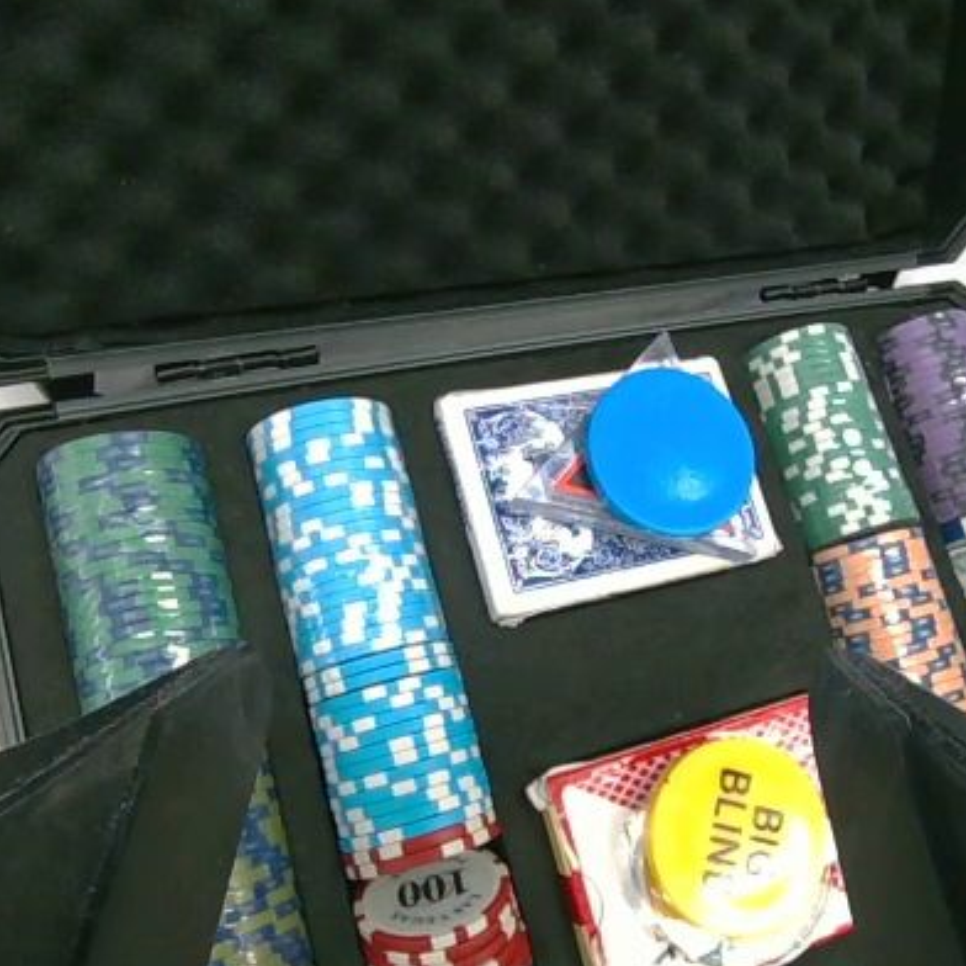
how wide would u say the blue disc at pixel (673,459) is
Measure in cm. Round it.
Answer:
about 5 centimeters
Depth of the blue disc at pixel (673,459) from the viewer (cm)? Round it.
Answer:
about 27 centimeters
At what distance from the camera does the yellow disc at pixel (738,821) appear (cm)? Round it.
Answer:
about 25 centimeters
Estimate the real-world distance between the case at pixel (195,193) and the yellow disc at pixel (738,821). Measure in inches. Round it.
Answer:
about 9 inches
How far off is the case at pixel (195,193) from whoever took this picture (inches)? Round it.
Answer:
about 10 inches
